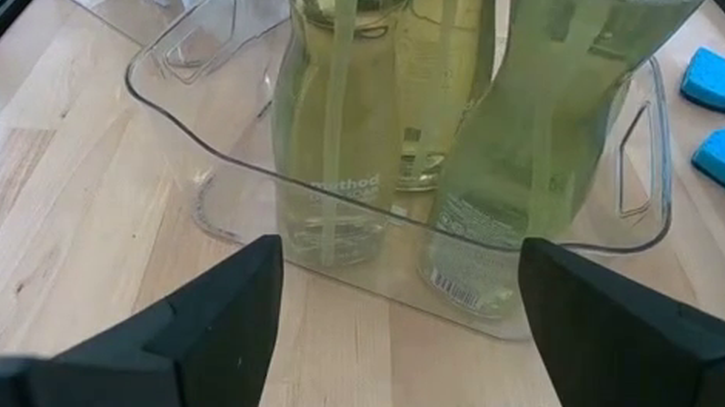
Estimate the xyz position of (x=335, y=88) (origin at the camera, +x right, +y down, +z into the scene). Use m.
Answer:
(-0.011, -0.045, 0.197)

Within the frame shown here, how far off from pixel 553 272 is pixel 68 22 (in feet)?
1.570

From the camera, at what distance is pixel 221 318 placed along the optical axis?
7.2 cm

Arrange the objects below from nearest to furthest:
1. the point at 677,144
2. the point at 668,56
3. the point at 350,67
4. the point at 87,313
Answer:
the point at 350,67 → the point at 87,313 → the point at 677,144 → the point at 668,56

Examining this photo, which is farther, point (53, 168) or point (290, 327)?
point (53, 168)

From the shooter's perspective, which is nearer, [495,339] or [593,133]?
[593,133]

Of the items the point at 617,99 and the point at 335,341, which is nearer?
the point at 617,99

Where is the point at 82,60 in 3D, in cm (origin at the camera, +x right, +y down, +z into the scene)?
(-22.6, -11.5, 39.6)

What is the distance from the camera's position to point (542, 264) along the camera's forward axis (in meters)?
0.096

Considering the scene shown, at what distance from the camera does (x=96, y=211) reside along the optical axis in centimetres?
30.5

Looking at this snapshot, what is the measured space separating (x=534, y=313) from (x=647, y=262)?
26.4 cm

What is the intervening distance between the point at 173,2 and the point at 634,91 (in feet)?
1.389

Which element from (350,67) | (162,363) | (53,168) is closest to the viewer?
(162,363)

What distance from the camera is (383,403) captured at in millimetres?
249

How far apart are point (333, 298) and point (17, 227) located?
0.193m

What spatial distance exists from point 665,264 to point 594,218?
0.162ft

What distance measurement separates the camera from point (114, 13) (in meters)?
0.442

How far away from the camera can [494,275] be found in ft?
0.765

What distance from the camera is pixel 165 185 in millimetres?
322

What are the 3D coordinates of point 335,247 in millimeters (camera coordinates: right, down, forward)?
(-14, 23, 265)

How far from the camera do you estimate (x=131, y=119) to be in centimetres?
35.8

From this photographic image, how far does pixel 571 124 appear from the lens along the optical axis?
0.638 ft

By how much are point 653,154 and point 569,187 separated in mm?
217
